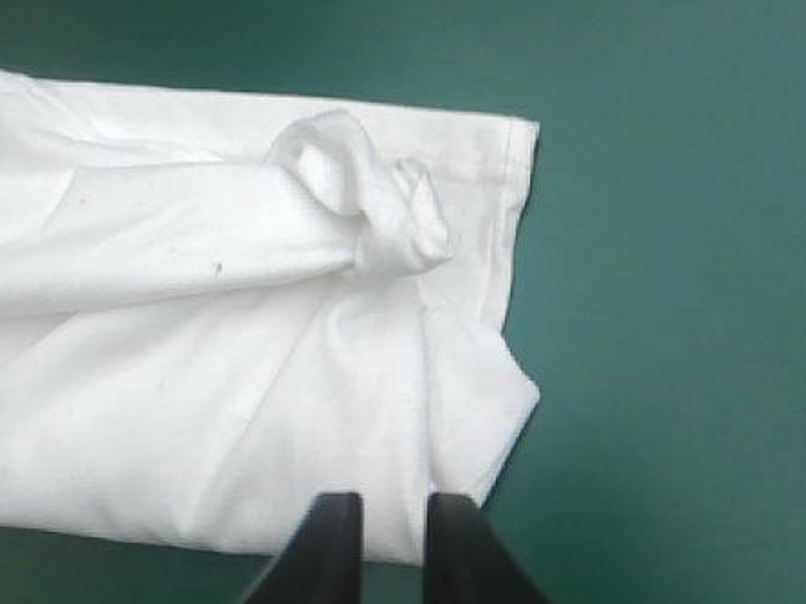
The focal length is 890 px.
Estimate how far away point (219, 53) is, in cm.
31.0
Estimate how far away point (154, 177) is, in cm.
29.5
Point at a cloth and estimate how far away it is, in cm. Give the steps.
Location: (114, 311)
Opposite edges: (137, 539), (187, 93)
Apparent span = sqrt((187 - 137)^2 + (539 - 93)^2) = 449 px
True span: about 14.9 cm
Depth = focal length * true span / apparent span = 890 * 14.9 / 449 = 29.5 cm
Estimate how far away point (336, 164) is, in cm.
27.5
